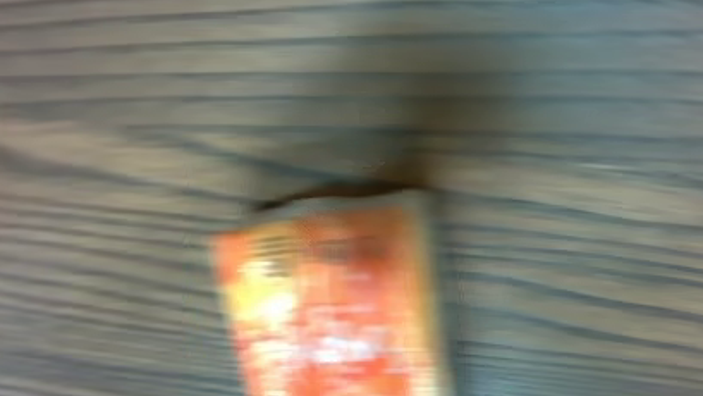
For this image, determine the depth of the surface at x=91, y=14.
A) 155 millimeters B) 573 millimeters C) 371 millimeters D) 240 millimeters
A)

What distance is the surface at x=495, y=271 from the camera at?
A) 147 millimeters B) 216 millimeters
A)

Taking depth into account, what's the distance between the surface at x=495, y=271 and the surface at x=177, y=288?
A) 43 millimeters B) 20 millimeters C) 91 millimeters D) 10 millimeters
C)

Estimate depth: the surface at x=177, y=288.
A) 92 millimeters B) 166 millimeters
B)

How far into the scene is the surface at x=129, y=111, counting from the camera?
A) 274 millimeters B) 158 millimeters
B)

